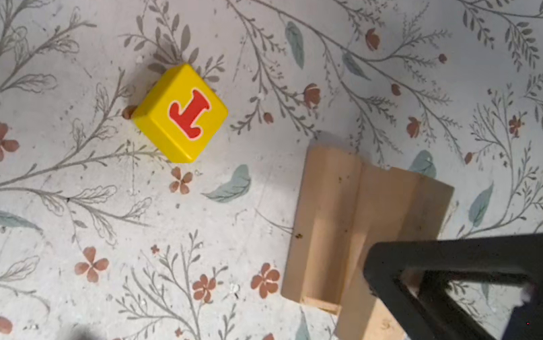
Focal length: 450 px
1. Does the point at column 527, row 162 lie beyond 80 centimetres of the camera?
nope
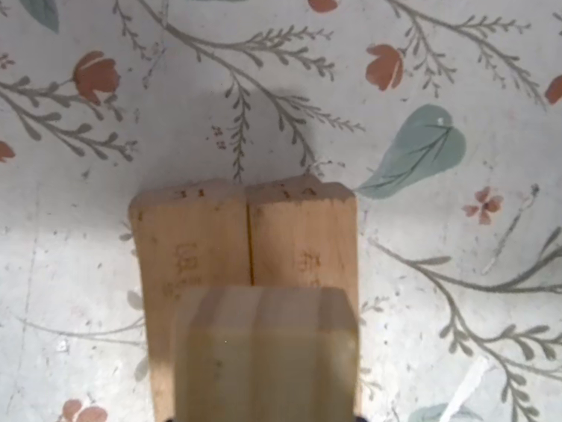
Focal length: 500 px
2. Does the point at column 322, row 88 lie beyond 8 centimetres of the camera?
yep
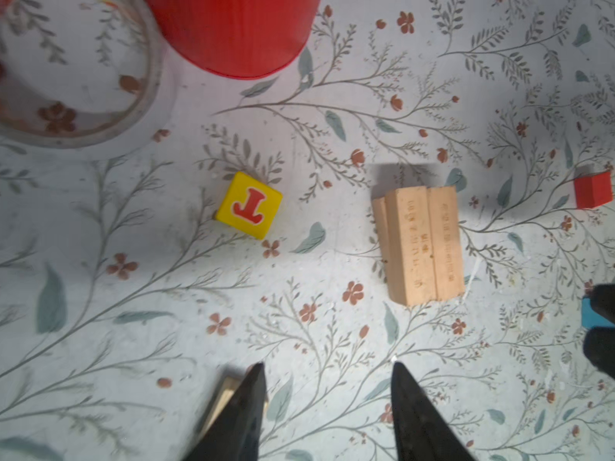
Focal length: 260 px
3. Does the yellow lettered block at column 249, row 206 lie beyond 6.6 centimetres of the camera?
yep
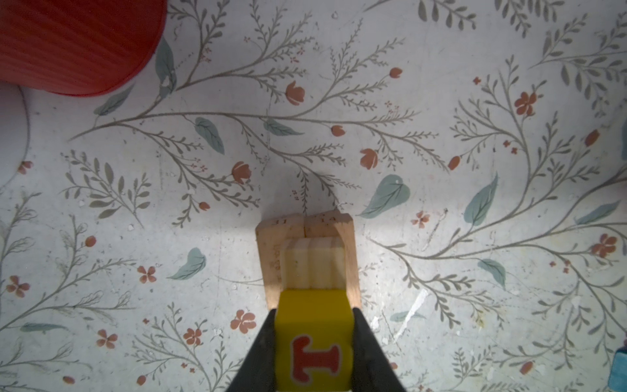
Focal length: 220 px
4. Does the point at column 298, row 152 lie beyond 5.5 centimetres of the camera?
yep
